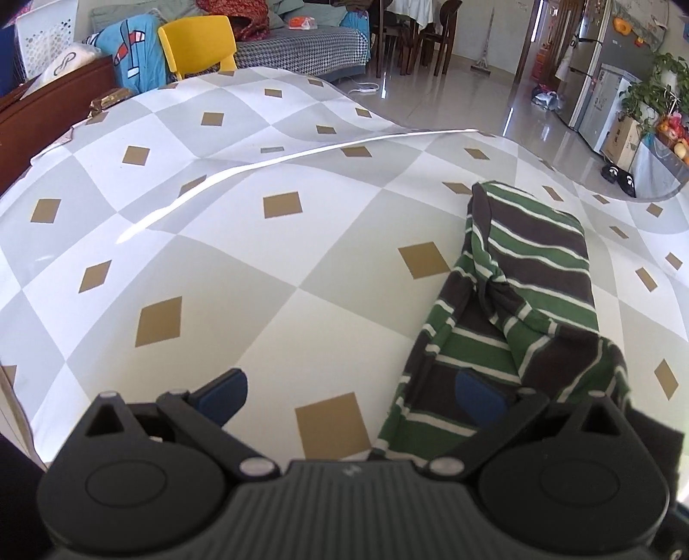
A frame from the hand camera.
[INFO] closer to viewer the spot at pixel <532, 50> vs the spot at pixel <441, 349>: The spot at pixel <441, 349>.
[INFO] closer to viewer the spot at pixel <116, 235> vs the spot at pixel <333, 281>: The spot at pixel <333, 281>.
[INFO] closer to viewer the spot at pixel <541, 235> vs the spot at pixel <333, 30>: The spot at pixel <541, 235>.
[INFO] distance camera to the spot at pixel <290, 342>: 9 in.
[INFO] distance between the spot at pixel <290, 342> and the spot at pixel <441, 349>: 5 in.
[INFO] 3D distance between the spot at pixel <116, 235> and the spot at pixel <541, 235>: 21 in.
